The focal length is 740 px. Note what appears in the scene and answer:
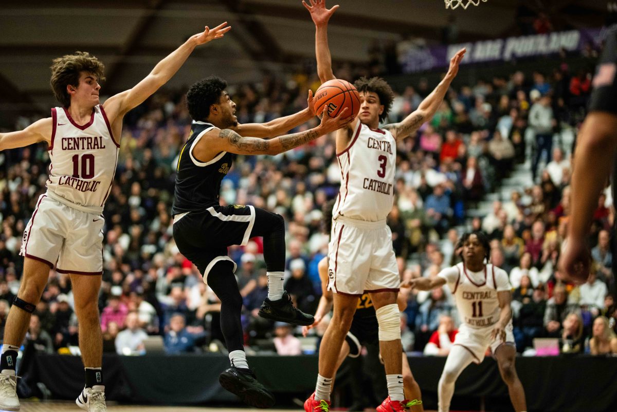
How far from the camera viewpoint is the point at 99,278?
6.12 m

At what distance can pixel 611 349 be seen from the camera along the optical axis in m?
9.69

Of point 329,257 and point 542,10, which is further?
point 542,10

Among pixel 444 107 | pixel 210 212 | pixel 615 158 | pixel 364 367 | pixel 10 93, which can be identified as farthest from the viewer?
pixel 10 93

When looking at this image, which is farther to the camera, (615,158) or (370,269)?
(370,269)

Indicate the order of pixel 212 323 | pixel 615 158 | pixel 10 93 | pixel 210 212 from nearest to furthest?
pixel 615 158
pixel 210 212
pixel 212 323
pixel 10 93

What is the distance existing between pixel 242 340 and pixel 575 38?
51.7 feet

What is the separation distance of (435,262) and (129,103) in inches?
330

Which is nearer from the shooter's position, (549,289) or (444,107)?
(549,289)

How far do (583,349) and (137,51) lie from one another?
20.1 meters

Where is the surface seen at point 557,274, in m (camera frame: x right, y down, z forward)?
(3.94, 1.08, 11.69)

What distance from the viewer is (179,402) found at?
11.6m

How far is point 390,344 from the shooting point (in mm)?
6117

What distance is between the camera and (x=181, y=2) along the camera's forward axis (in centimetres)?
2439

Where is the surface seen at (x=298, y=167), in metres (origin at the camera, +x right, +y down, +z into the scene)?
(-0.24, -0.97, 18.48)

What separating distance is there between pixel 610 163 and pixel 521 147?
14673 millimetres

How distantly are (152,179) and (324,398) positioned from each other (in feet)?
47.0

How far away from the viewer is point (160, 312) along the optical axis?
14.2 meters

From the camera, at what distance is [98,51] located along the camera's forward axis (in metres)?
25.3

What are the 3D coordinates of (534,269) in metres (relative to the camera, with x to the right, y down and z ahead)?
(3.80, 1.06, 12.39)

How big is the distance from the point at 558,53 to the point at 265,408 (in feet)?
52.2

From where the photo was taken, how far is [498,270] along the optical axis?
26.9 ft

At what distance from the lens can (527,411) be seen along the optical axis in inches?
387
